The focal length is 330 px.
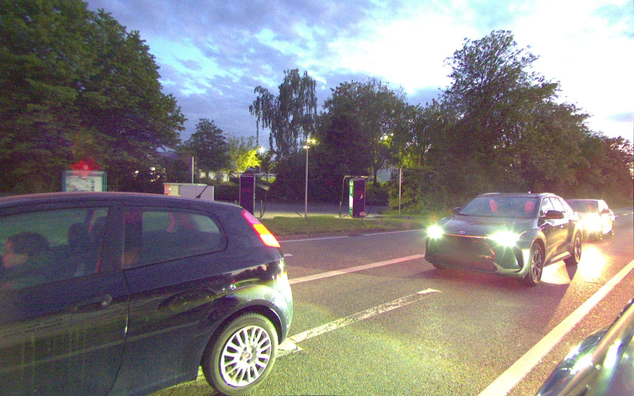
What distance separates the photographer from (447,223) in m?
6.27

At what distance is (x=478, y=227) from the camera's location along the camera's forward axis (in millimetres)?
5783

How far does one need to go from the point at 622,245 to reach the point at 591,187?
63.8 meters

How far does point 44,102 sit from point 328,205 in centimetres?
2356

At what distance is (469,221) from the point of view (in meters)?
6.21

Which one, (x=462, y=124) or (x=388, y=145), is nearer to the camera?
(x=462, y=124)

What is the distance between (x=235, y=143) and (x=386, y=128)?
131 ft

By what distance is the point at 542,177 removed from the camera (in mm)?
39075

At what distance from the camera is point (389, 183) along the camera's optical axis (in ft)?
81.7

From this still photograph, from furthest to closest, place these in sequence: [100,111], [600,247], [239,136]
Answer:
[239,136], [100,111], [600,247]

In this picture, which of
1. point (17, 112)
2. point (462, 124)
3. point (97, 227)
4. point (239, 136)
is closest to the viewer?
point (97, 227)

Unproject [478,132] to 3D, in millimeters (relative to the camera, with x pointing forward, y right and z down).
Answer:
(31123, 15703, -5665)

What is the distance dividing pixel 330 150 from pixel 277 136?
6.17 m

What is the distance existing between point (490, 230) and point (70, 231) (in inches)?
226

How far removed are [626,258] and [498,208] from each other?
3514 millimetres

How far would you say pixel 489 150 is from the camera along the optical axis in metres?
31.7

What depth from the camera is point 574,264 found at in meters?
7.36

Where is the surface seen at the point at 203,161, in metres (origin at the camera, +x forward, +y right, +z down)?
(45.78, -15.32, -4.45)

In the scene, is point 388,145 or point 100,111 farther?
point 388,145

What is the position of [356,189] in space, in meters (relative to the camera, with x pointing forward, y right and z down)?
(18.59, 2.48, -0.25)

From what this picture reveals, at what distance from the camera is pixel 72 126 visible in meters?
20.2

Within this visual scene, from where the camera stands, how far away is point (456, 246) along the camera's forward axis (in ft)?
19.1

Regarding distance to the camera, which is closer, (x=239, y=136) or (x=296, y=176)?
(x=296, y=176)
